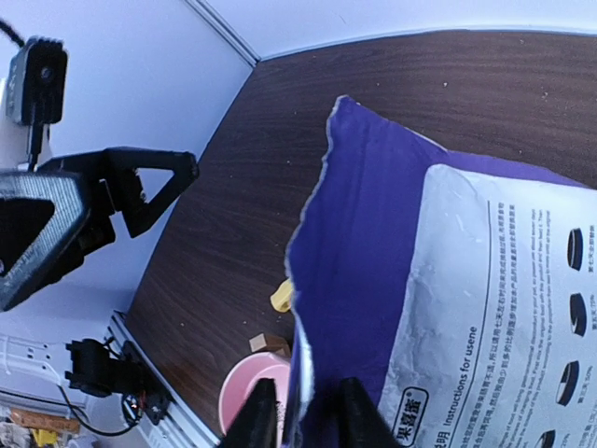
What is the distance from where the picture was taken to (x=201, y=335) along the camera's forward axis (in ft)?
1.460

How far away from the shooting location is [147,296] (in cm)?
56.9

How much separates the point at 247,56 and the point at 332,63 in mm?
311

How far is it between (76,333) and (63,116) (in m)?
0.475

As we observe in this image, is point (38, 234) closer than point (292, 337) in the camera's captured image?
Yes

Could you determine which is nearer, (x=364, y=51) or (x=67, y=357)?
(x=67, y=357)

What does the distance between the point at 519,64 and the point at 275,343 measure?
0.481 meters

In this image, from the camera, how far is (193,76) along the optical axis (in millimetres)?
672

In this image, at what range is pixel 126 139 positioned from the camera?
58.7cm

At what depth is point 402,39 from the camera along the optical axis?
474mm

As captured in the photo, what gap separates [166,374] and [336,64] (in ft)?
2.058

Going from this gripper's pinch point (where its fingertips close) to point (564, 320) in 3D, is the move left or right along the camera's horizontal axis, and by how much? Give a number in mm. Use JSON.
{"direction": "right", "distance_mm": 153}

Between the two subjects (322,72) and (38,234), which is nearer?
(38,234)

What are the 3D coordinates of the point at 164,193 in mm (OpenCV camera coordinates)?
(-89, -18, 189)

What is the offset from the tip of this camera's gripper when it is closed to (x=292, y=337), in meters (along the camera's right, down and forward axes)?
(-0.014, 0.083, 0.268)

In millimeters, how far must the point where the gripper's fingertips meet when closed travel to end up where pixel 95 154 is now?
196

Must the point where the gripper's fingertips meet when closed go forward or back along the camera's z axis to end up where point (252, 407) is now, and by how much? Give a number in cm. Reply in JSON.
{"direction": "back", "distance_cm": 2.0}

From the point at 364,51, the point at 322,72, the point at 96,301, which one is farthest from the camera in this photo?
the point at 96,301

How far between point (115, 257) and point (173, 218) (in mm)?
164

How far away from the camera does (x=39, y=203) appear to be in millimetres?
91

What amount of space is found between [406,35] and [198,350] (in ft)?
2.047

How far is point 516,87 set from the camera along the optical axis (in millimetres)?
319

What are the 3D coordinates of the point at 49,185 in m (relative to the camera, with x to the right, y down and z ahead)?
(-0.093, -0.013, 0.090)

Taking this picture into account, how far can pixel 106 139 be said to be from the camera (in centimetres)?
55.3

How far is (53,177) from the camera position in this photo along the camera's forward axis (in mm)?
90

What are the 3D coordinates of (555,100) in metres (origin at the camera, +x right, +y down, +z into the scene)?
(0.308, -0.148, 0.281)

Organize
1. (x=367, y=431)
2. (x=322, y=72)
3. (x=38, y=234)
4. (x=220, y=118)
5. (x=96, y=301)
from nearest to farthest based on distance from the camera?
1. (x=367, y=431)
2. (x=38, y=234)
3. (x=322, y=72)
4. (x=96, y=301)
5. (x=220, y=118)
